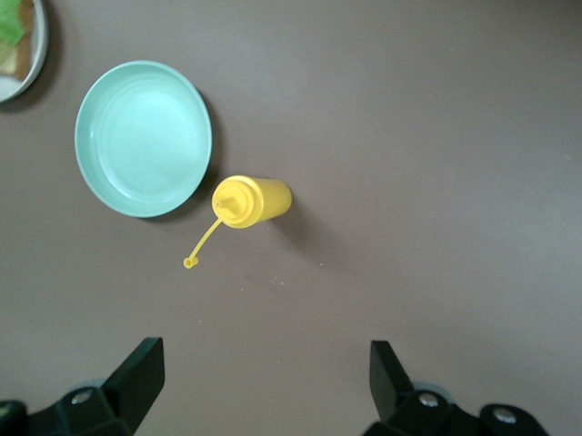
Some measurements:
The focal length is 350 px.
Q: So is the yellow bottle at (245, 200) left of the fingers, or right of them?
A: Left.
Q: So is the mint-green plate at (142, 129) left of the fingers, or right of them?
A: Left.
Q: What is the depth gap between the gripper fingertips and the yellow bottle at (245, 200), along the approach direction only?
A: Approximately 14.7 cm.
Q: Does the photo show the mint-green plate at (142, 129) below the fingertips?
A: No.
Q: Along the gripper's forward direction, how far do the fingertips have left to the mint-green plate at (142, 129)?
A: Approx. 32.8 cm.
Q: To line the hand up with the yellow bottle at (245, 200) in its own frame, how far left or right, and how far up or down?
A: Left: 2.8 cm and up: 6.0 cm.
